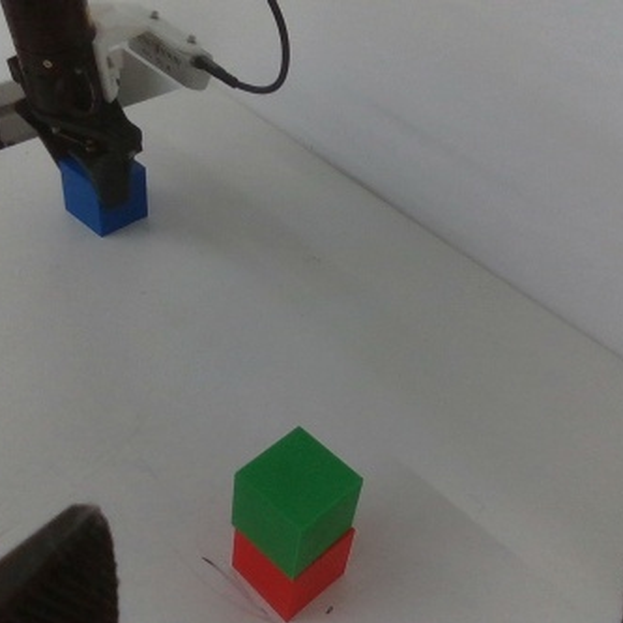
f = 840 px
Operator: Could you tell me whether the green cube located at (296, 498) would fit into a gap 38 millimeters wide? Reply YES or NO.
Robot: NO
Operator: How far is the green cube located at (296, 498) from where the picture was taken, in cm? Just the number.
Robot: 43.7
